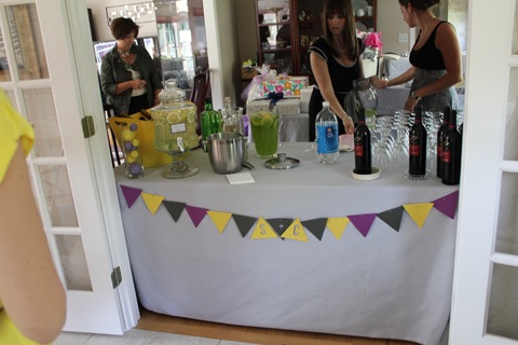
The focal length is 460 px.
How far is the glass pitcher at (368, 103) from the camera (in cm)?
253.1
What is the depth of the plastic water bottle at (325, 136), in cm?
202.1
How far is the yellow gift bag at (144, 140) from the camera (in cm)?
220.9
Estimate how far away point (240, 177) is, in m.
1.962
